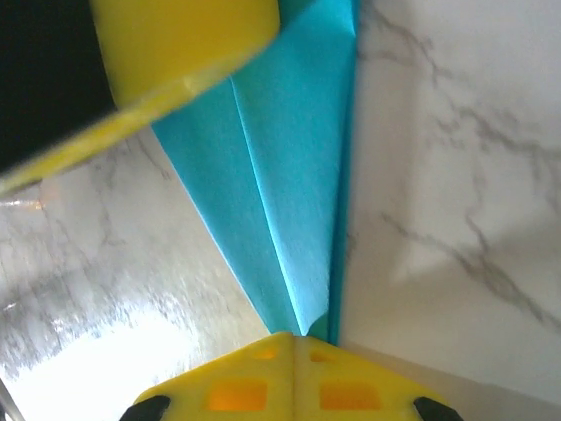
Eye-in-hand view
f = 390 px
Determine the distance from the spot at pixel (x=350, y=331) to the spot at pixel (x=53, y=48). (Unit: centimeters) 7 centimeters
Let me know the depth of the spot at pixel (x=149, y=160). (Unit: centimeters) 12 centimeters
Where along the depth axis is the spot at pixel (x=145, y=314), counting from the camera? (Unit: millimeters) 140 millimeters
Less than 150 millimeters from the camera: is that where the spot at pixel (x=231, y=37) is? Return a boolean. true
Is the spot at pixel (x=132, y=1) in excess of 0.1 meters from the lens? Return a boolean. false
